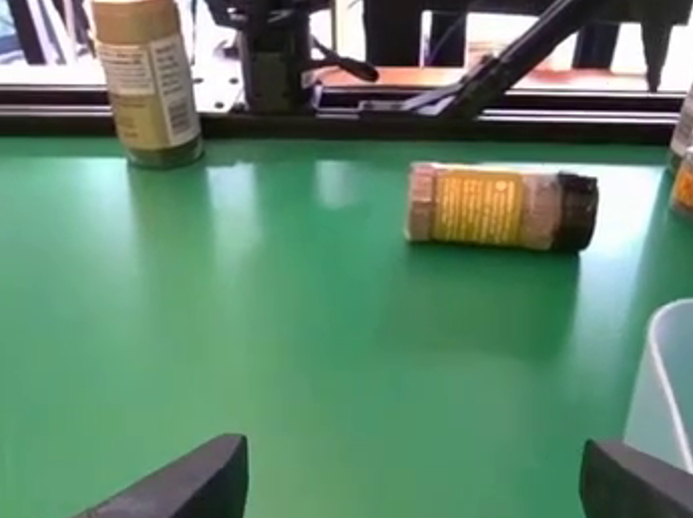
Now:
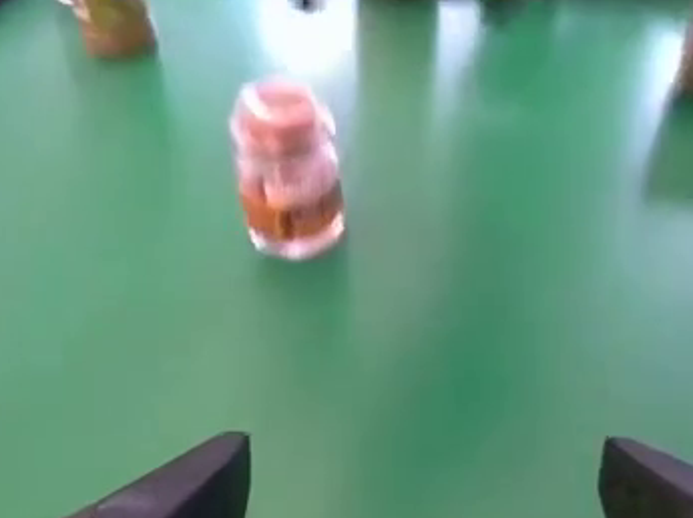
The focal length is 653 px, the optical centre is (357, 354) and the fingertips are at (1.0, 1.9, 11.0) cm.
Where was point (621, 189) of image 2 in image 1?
[370, 332]
